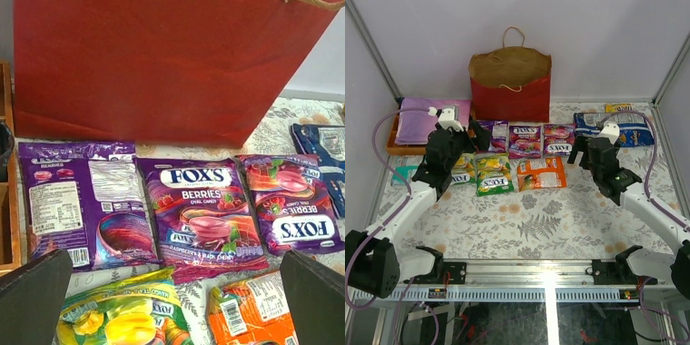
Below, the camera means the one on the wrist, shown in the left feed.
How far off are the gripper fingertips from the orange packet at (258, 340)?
26.8 cm

